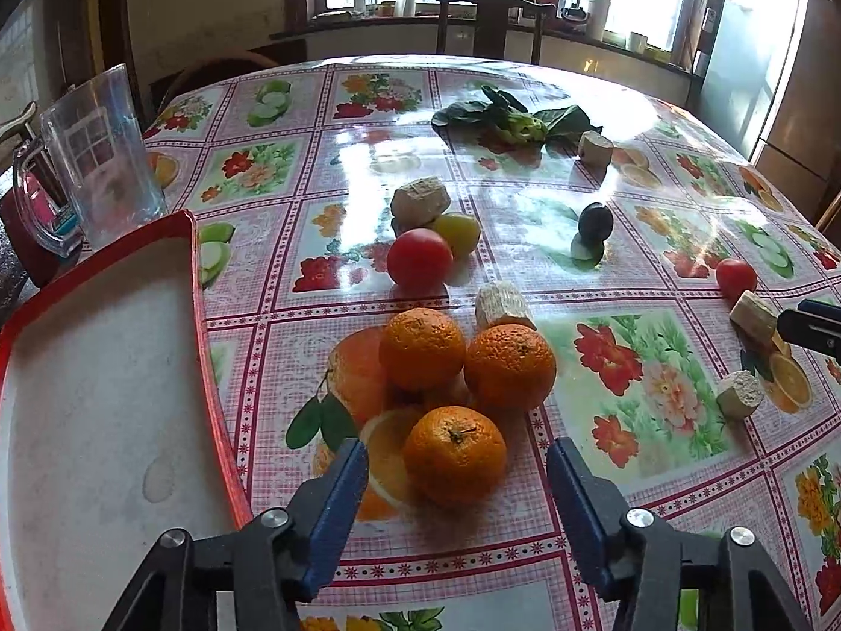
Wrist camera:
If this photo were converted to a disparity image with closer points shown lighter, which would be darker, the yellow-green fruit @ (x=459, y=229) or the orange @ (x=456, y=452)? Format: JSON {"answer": "the yellow-green fruit"}
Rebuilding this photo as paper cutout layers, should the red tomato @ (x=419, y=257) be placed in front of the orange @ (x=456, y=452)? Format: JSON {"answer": "no"}
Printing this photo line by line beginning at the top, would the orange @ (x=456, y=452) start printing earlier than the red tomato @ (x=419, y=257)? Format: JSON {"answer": "no"}
